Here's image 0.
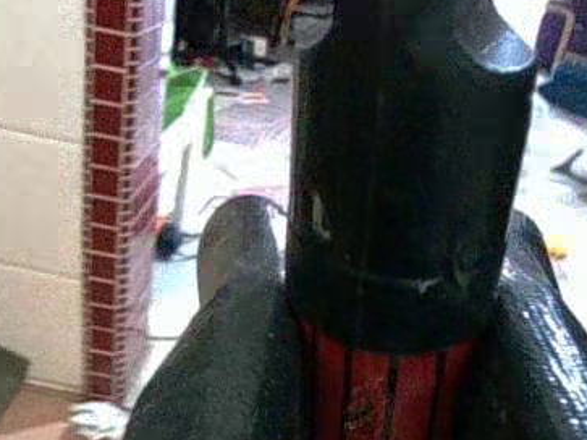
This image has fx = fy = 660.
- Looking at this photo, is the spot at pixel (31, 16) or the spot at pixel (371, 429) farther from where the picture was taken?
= spot at pixel (31, 16)
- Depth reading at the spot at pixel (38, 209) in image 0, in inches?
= 39.9
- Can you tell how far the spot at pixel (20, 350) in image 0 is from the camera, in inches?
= 45.2
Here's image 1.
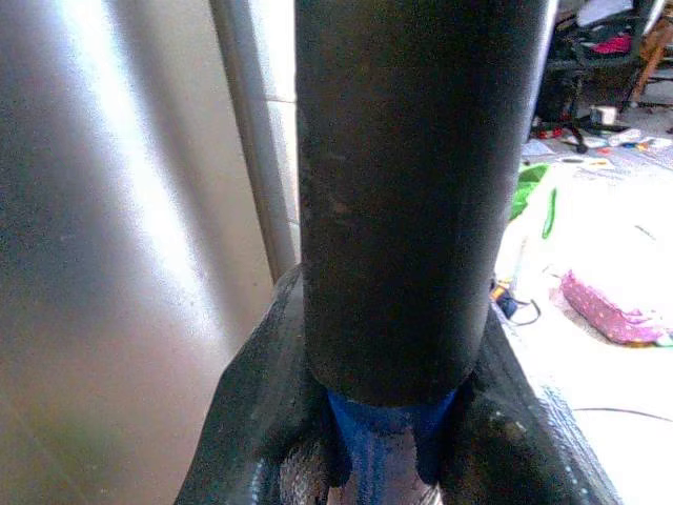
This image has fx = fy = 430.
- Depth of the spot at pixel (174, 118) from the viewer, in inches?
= 22.3
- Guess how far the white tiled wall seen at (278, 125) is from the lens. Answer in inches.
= 28.9
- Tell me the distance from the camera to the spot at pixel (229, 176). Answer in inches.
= 26.0
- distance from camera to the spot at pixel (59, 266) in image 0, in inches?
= 41.5
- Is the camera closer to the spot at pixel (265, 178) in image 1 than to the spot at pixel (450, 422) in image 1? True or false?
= False.
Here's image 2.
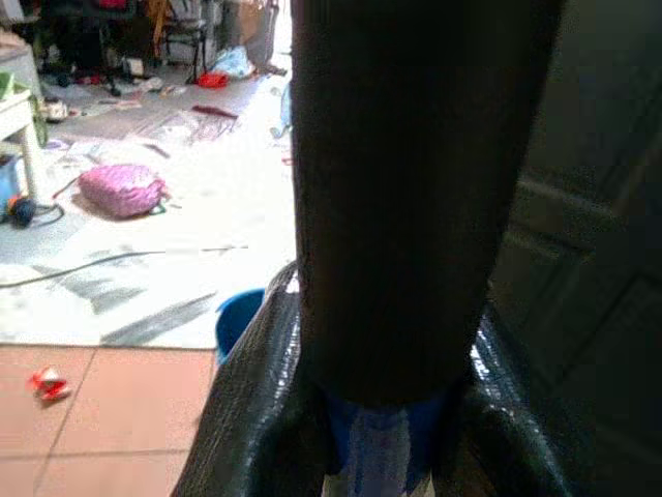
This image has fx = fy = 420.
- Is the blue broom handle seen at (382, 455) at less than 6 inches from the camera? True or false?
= True.
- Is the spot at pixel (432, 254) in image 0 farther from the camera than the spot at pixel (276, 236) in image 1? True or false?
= False.
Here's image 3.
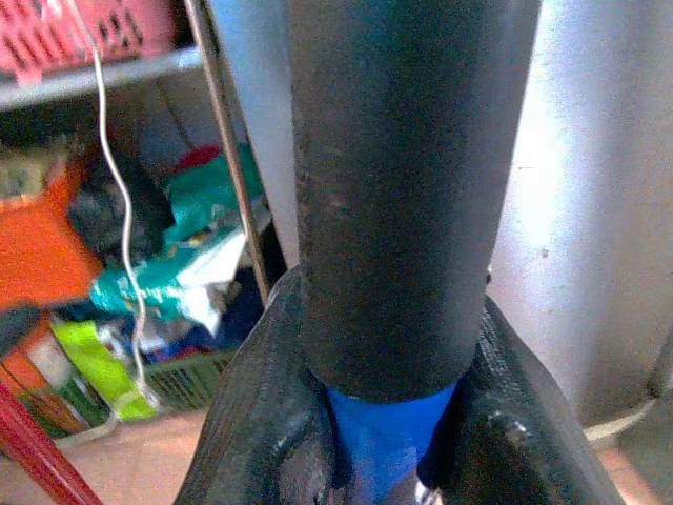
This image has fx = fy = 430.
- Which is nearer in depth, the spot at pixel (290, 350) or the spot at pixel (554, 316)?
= spot at pixel (290, 350)
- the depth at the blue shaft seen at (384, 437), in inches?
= 2.4
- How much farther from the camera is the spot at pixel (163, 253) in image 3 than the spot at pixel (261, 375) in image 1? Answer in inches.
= 29.2
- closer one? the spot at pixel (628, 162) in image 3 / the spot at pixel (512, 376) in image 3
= spot at pixel (512, 376) in image 3
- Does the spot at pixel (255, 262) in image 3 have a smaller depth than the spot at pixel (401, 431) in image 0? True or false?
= False.
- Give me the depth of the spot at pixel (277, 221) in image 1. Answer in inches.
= 32.0
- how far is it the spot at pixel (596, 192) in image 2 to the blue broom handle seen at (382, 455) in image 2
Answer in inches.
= 30.9
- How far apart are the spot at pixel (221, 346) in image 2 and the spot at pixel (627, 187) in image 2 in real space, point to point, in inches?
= 30.5
